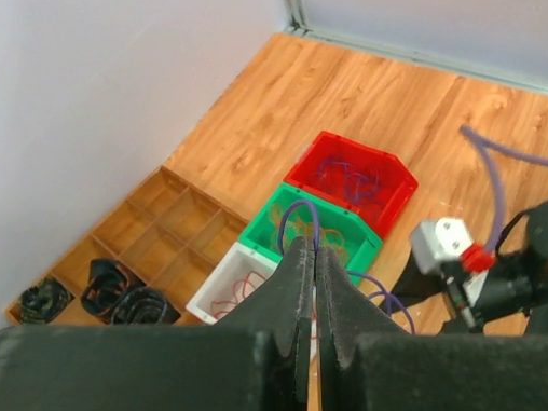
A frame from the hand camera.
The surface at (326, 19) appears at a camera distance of 108 cm.
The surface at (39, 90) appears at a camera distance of 70 cm.
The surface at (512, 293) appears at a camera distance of 41 cm.
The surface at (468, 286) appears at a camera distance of 40 cm.
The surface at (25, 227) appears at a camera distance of 76 cm.
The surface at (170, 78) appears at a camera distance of 89 cm.
